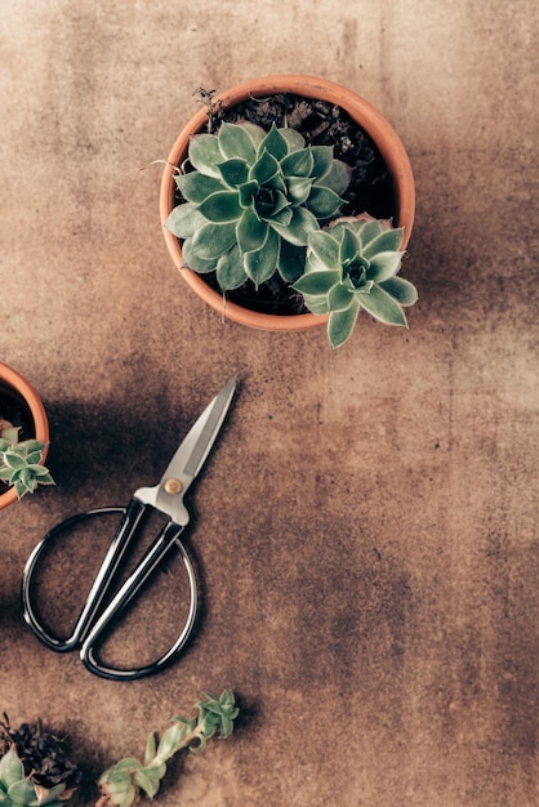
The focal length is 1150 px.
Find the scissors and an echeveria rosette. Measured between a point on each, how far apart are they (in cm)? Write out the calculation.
Scissors: at (120, 543), depth ≈ 62.3 cm
Echeveria rosette: at (254, 203), depth ≈ 51.3 cm
Difference across the image ≈ 18.2 cm
Depth difference = 62.3 − 51.3 = 11.0 cm
Straight-line distance = √(difference across the image² + depth difference²) = √(18.2² + 11.0²) = 21.3 cm
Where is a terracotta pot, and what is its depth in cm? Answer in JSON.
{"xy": [304, 90], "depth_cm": 56.9}
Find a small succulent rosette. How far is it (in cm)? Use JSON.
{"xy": [355, 275], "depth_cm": 51.9}
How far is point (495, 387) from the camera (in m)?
0.644
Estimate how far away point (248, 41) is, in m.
0.646
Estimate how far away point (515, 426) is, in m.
0.643
